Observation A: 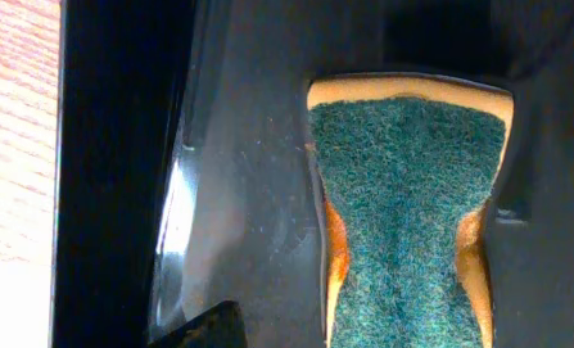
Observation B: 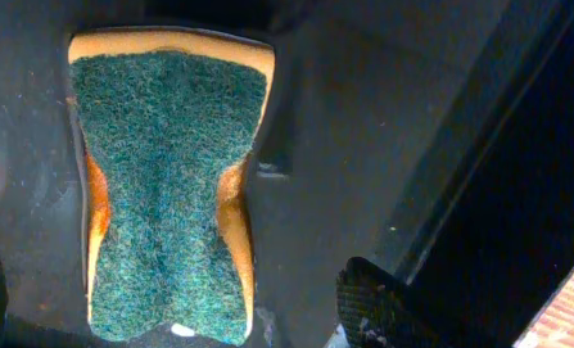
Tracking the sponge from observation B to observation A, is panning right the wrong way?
no
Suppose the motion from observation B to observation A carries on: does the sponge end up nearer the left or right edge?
right
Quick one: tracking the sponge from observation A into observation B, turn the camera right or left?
left
